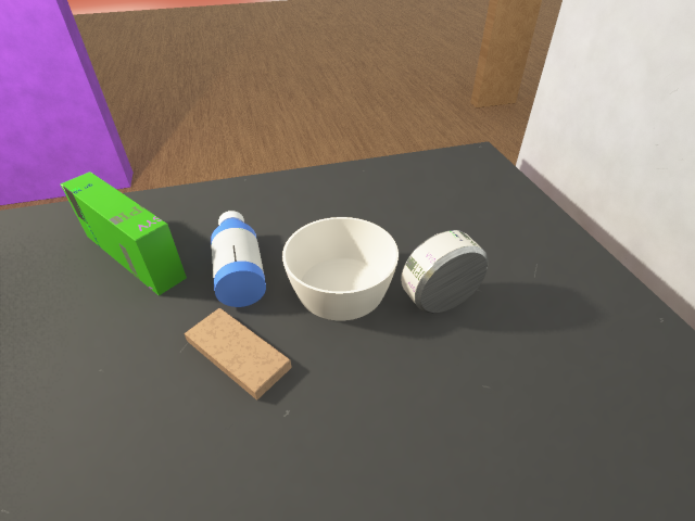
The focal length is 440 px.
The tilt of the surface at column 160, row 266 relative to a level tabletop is 90 deg.
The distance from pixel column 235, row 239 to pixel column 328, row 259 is 11.1 cm.
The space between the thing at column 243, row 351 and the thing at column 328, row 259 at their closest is 5.6 cm.
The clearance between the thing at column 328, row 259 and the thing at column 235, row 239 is 2.4 cm.
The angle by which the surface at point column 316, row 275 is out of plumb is 90 deg.
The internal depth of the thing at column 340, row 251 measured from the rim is 5.0 cm.
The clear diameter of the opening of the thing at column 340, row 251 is 11.4 cm.
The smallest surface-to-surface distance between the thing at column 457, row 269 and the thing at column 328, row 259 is 0.8 cm.
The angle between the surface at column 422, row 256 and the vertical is 47 deg.
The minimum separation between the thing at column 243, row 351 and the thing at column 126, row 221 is 7.6 cm.
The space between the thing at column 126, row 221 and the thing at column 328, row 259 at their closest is 11.7 cm.
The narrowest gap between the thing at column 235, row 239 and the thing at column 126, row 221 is 3.4 cm.
